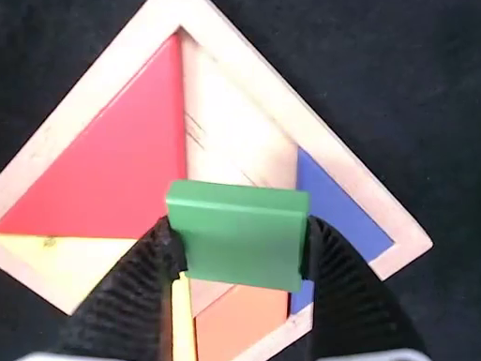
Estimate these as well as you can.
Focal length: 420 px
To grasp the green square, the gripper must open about 3.7 cm.
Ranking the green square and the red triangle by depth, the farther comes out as the red triangle.
